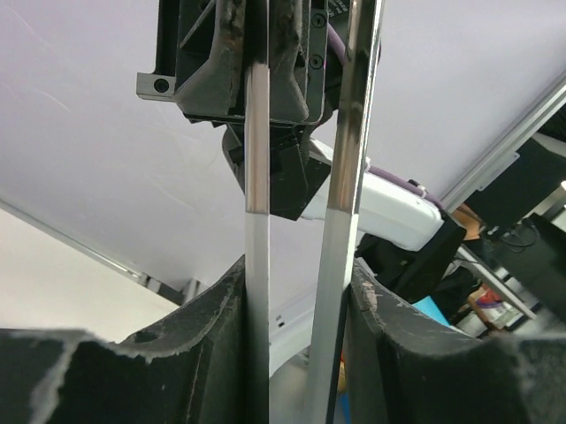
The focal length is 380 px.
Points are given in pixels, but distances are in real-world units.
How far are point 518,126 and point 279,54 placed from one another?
762 millimetres

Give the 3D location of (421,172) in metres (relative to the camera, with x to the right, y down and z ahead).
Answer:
(0.271, -0.077, 0.733)

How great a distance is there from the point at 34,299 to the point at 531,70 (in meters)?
0.873

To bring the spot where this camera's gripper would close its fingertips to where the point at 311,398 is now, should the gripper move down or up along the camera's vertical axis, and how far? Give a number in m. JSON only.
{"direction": "down", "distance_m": 0.037}

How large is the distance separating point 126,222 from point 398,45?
22.77 inches

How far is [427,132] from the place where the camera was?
69.7 cm

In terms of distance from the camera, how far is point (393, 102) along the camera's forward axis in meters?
0.666

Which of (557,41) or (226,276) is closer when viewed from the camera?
(226,276)

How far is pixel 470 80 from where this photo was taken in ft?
2.160

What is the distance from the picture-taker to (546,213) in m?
4.261

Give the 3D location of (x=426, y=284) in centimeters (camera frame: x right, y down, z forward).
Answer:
(17.2, 8.7, 44.6)

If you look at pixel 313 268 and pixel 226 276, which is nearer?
pixel 226 276

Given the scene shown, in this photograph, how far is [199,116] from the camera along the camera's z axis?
160 mm

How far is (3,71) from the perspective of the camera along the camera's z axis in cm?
61.1

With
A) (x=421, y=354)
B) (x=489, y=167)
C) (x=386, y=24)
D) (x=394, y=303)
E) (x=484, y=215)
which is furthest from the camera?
(x=484, y=215)

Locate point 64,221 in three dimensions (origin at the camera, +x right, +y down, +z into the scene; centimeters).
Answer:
(-40.1, 1.7, 72.0)

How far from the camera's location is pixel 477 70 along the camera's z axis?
2.134ft

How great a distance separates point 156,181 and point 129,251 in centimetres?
15.9

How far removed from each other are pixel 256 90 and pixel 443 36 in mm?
648

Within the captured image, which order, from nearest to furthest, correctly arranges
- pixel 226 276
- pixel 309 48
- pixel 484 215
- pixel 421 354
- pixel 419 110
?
pixel 421 354 → pixel 226 276 → pixel 309 48 → pixel 419 110 → pixel 484 215

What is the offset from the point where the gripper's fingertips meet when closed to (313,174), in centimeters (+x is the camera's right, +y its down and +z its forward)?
(1.7, -4.8, 14.0)

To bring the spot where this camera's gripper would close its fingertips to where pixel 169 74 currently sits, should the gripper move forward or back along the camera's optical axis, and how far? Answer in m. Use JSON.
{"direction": "forward", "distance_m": 0.019}

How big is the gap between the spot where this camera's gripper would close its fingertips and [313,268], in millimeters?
666

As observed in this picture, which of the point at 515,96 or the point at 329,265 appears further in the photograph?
the point at 515,96

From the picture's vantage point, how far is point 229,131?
30.7cm

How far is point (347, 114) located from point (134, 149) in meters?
0.639

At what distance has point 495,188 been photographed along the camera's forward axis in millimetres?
855
